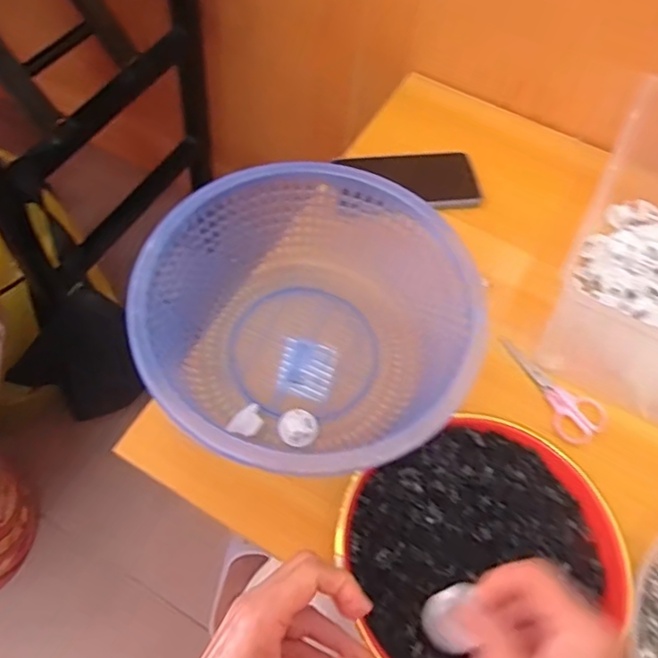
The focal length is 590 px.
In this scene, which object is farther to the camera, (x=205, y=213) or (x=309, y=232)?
(x=309, y=232)

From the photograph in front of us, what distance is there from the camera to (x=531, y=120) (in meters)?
0.72

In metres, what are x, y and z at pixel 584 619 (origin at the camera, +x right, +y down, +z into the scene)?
(0.128, 0.145, 0.304)

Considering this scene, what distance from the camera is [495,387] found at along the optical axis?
0.56 meters

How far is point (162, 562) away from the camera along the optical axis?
3.431ft

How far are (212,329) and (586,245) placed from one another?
39.9 centimetres

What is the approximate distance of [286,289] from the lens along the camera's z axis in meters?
0.59

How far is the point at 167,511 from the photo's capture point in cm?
104.7

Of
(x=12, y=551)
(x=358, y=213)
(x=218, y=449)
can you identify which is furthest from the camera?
(x=12, y=551)

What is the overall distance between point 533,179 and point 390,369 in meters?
0.29

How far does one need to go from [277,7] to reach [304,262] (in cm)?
42.2

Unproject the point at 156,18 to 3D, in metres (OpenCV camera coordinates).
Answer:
(-0.261, -0.470, 0.863)

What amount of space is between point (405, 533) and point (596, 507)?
0.15 metres

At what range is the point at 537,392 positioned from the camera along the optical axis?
55.4cm

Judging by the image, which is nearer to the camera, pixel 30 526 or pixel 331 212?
pixel 331 212

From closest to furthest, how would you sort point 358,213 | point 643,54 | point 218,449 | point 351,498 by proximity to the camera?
point 218,449 → point 351,498 → point 358,213 → point 643,54

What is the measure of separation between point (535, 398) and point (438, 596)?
25.2 cm

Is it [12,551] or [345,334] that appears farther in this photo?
[12,551]

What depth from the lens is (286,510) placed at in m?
0.50

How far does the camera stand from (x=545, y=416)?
21.38 inches

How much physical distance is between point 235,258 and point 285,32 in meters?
0.42

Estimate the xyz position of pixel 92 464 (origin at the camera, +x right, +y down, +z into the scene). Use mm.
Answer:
(-387, 220, 944)

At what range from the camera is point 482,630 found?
1.105 feet
